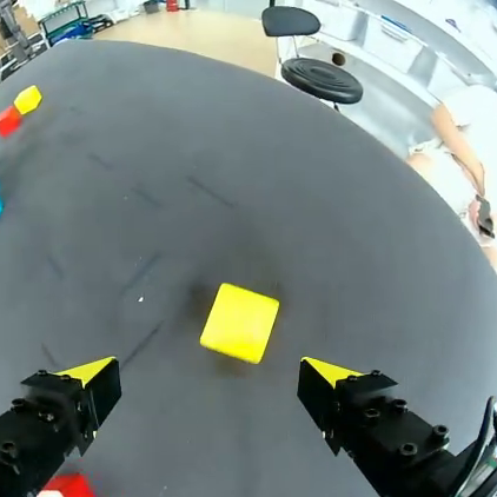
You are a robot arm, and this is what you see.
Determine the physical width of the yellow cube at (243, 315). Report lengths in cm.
2.9 cm
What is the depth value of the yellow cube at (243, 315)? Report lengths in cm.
11.3 cm
